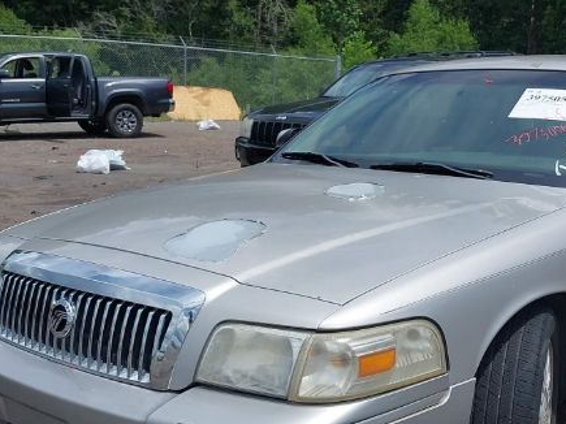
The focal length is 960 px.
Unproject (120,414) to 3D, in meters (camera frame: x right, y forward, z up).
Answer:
(-0.45, 2.68, -0.56)

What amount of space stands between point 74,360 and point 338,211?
1.06 m

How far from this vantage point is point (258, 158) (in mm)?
10644

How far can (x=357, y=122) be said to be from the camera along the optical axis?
458cm

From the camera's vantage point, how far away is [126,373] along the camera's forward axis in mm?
2775

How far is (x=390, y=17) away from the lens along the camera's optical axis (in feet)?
143

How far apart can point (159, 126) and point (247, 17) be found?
16.7 metres

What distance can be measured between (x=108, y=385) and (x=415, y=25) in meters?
34.4

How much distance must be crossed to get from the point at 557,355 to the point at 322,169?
1323mm

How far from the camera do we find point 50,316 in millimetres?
3022

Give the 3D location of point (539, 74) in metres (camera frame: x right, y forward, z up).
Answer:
(1.16, 4.34, 0.62)

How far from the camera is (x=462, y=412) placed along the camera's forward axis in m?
2.81

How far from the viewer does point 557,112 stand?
4063 millimetres

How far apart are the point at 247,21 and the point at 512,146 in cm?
3510

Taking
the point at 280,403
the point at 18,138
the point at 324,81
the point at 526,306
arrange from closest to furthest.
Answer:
the point at 280,403, the point at 526,306, the point at 18,138, the point at 324,81

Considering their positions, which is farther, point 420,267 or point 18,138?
point 18,138

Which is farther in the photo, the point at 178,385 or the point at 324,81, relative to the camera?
the point at 324,81

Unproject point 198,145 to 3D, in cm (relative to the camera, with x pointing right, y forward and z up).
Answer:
(-162, 1881, 128)

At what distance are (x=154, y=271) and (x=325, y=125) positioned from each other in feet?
6.50

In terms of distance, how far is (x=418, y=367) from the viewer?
2699 mm

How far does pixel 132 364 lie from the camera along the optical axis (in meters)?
2.77

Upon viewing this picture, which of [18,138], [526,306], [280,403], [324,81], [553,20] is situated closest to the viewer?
[280,403]

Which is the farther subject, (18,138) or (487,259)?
(18,138)
